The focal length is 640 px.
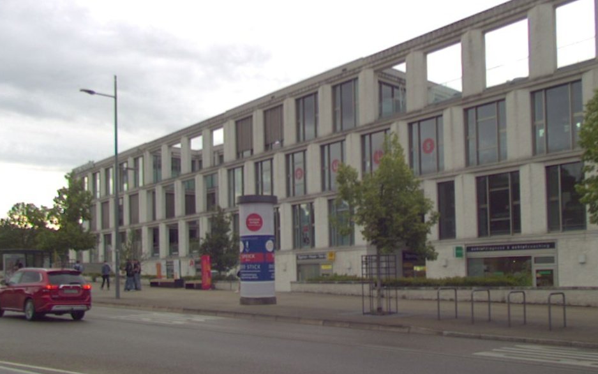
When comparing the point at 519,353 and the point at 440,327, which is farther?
the point at 440,327

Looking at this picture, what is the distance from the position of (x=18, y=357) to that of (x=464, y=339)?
965cm

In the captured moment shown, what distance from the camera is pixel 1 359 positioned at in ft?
34.9

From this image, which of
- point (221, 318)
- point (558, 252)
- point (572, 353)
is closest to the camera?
point (572, 353)

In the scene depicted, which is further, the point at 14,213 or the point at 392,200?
the point at 14,213

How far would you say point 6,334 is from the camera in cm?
1536

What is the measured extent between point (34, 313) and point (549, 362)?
15.2 metres

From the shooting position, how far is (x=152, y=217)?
69776 mm

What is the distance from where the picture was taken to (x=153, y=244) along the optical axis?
69257 mm

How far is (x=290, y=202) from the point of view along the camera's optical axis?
48.8m

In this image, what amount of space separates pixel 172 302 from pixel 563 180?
66.0 ft

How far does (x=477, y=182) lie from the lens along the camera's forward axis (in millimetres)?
36255

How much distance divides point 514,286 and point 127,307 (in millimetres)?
15416

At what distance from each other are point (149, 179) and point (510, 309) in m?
53.2

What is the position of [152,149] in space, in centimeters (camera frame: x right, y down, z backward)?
(-1556, -388, -6822)

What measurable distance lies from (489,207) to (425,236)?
1791cm

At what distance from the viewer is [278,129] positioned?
51411 mm

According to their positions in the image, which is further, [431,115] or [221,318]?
[431,115]

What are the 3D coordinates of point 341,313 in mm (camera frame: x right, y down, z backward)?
(1374, 3985, -20413)

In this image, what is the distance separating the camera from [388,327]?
16.8 metres

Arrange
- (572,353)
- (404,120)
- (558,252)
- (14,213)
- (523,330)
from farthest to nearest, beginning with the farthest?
(14,213), (404,120), (558,252), (523,330), (572,353)

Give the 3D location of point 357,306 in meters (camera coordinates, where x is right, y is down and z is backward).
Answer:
(2.12, 4.28, -23.12)

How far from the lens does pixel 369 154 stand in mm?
43139
